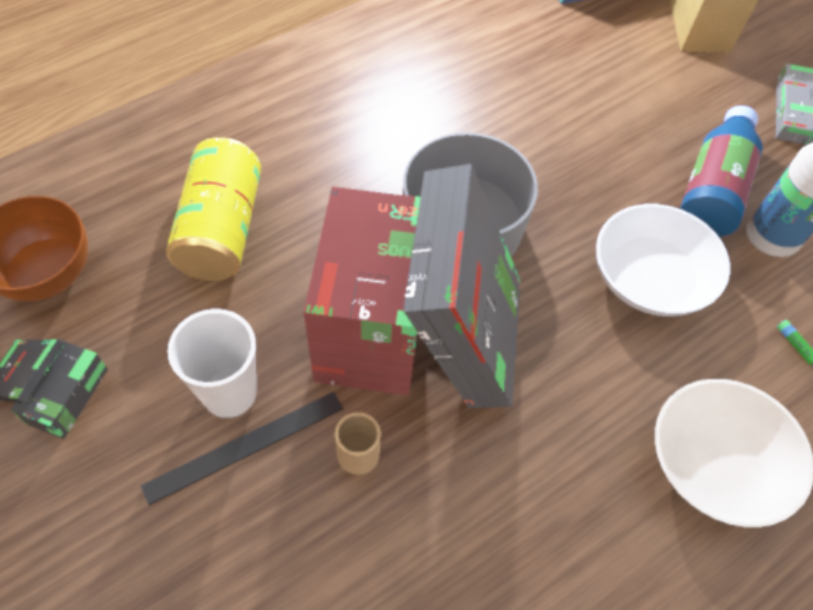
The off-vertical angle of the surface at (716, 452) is 90°.
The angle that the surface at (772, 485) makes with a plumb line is 53°.
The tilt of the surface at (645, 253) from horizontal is 0°.
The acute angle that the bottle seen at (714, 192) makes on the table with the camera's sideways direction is 66°.
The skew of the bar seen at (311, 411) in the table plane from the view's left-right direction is 30°.
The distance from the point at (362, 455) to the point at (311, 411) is 3 in.
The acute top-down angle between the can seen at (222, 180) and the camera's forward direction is 0°.
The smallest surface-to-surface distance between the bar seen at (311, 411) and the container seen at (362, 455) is 1 in.
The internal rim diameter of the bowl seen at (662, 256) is 4 in.
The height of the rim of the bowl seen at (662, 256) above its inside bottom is 1 in.
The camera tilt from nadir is 31°.
